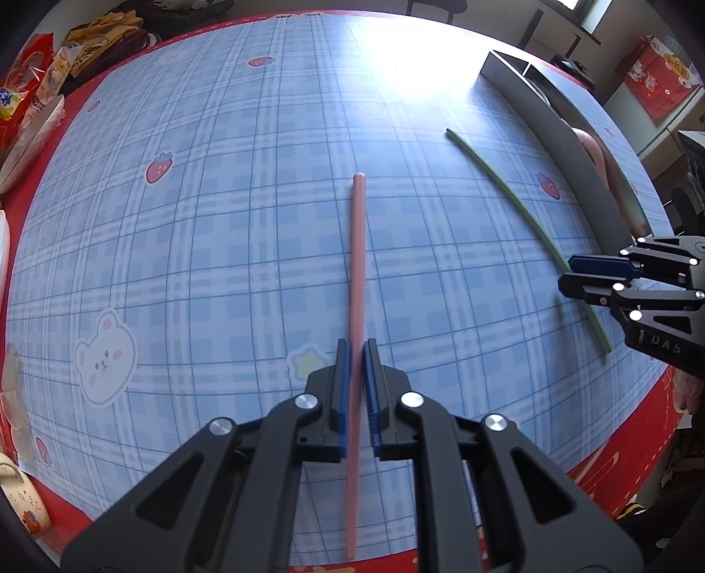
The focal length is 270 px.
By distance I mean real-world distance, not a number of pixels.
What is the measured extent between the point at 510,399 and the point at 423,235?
0.366 ft

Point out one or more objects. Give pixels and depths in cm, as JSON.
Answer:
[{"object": "pink chopstick", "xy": [358, 282], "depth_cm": 13.9}, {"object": "green chopstick", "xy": [520, 206], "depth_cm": 16.9}, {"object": "blue checked tablecloth", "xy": [220, 220], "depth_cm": 14.4}]

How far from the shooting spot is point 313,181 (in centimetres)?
15.7

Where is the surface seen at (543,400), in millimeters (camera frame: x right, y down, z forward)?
(123, 75, 130)

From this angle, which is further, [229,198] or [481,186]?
[481,186]

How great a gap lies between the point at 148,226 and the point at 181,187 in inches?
1.36

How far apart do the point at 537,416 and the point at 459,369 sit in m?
0.071

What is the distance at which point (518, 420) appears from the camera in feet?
0.412

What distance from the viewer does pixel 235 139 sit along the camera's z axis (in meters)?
0.163

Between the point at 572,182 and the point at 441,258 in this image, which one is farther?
the point at 572,182

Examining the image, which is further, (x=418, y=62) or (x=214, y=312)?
(x=418, y=62)

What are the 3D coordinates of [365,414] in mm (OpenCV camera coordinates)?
(6, 64, 122)

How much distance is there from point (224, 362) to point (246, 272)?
0.160ft

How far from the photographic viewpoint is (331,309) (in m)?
0.135

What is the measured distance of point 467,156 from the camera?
18.0cm

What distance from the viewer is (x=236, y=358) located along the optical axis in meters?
0.123

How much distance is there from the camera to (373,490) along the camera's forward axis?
0.109 metres

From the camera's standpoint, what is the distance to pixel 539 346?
0.140m
